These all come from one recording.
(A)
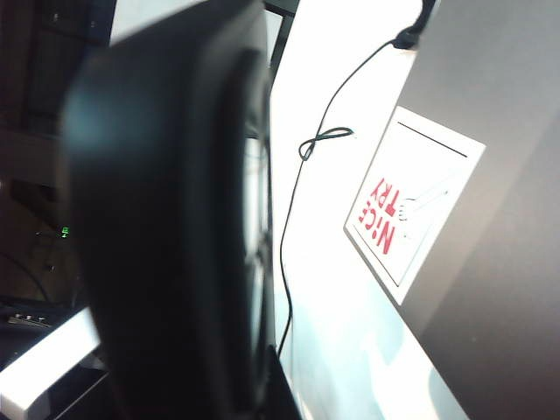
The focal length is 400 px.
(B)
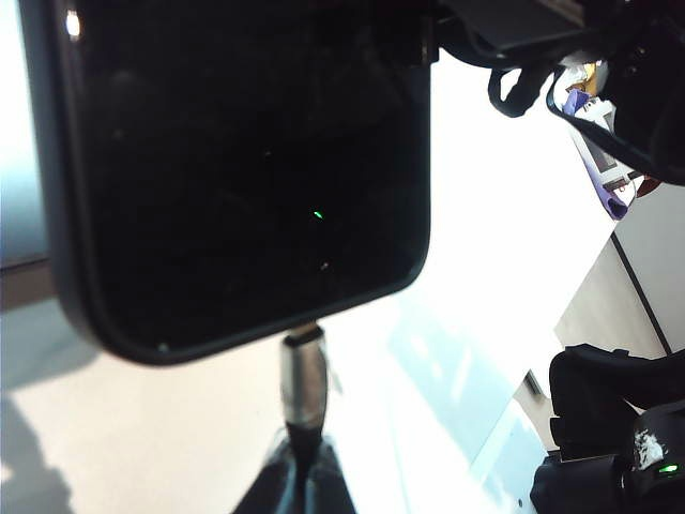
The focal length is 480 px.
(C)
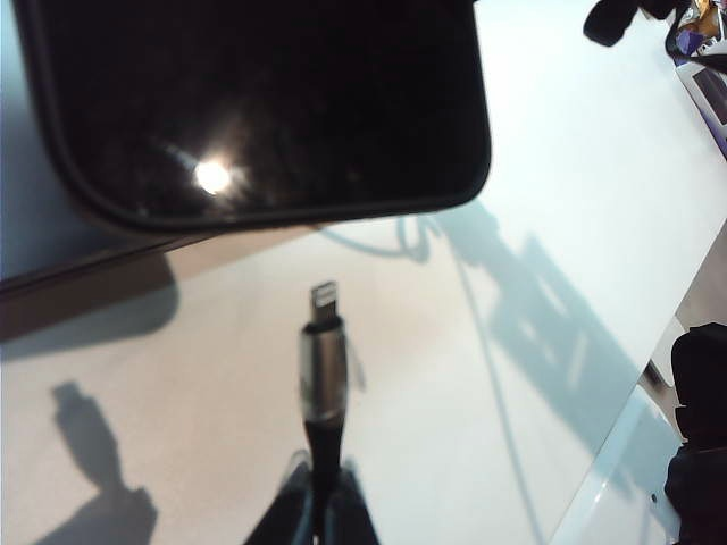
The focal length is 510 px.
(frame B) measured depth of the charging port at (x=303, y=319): 0.086 metres
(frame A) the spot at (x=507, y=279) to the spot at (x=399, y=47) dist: 0.207 metres
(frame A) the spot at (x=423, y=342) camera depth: 0.188 metres
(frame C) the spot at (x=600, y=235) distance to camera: 0.427 metres
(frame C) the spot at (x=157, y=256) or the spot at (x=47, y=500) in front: the spot at (x=47, y=500)
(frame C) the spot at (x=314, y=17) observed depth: 0.088 metres
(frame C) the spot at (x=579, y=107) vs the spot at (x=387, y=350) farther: the spot at (x=579, y=107)
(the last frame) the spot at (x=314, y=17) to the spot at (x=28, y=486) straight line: 0.134 metres
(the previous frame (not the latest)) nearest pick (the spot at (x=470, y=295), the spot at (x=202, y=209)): the spot at (x=202, y=209)
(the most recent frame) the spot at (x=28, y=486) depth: 0.133 metres
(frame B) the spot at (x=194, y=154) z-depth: 0.072 metres
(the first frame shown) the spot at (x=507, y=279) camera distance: 0.152 metres
